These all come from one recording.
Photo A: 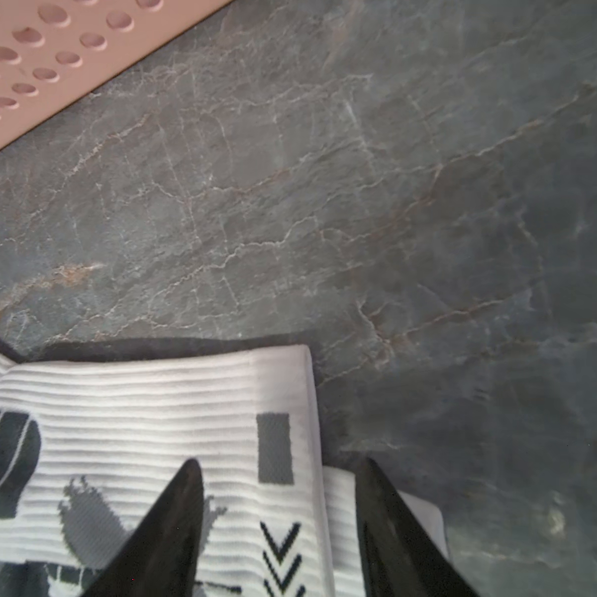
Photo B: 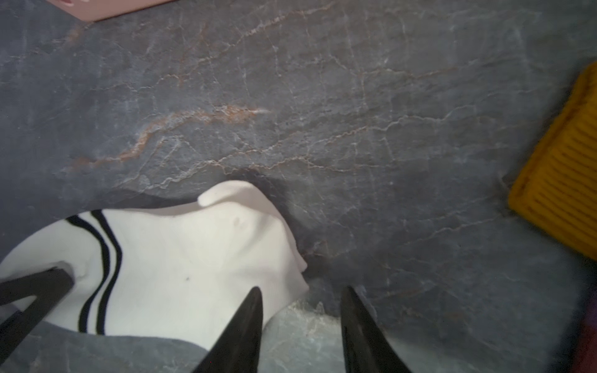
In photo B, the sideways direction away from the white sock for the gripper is right.
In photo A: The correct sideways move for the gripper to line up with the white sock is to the left.
